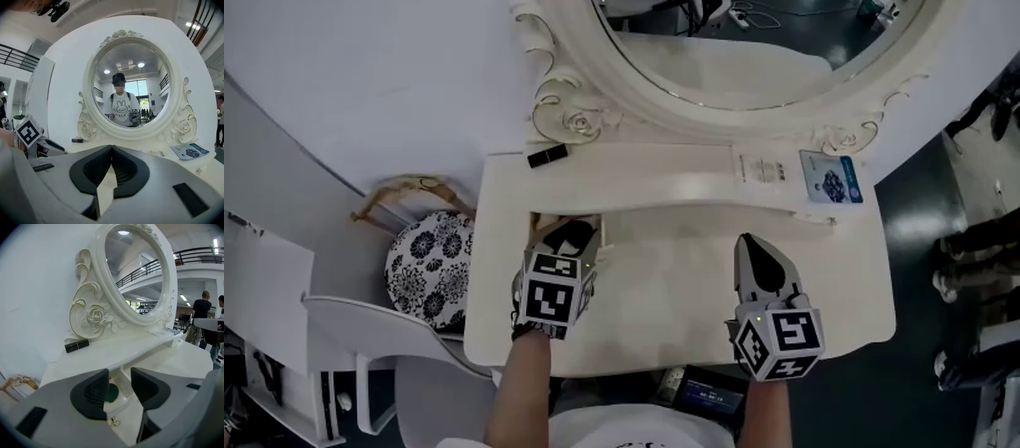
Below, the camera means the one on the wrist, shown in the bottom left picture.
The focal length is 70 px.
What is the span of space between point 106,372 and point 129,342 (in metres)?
0.172

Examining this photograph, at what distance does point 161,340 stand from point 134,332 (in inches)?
5.13

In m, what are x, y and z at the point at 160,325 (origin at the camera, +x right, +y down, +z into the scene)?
(0.335, -0.074, 0.382)

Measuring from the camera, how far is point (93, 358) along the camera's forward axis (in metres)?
0.162

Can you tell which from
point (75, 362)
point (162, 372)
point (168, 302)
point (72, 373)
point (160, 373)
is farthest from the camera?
point (168, 302)

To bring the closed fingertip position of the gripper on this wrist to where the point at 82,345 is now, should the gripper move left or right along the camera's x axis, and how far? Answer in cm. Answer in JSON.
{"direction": "left", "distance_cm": 11.1}

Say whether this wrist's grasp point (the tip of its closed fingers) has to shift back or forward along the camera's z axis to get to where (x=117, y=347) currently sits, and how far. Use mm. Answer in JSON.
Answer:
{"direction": "forward", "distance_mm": 102}

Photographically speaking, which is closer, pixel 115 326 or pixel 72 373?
pixel 72 373

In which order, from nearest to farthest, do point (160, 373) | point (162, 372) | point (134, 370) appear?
1. point (160, 373)
2. point (134, 370)
3. point (162, 372)

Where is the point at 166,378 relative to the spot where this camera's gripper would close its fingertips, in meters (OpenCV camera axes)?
(0.035, -0.007, -0.063)

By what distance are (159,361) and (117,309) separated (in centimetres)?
29.2

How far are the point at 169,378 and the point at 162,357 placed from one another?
304 millimetres

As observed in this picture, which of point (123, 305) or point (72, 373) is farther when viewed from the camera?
point (123, 305)

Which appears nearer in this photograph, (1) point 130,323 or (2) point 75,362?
(2) point 75,362

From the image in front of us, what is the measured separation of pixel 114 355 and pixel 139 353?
2.90 inches

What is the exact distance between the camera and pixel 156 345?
0.225 m

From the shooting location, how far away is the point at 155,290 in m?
2.822

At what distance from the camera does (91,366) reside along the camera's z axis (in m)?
0.140

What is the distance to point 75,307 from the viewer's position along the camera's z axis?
178 mm

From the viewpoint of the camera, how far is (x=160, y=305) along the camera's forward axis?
0.338m

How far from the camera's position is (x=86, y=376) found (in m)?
0.073

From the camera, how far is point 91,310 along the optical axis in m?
0.190

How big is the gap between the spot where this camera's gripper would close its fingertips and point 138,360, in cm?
19.8

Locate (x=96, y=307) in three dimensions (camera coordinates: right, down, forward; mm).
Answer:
(-48, -90, 197)

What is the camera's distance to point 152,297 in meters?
3.745

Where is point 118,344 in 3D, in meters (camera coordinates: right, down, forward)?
(0.022, 0.030, 0.230)

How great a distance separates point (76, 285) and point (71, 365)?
0.774ft
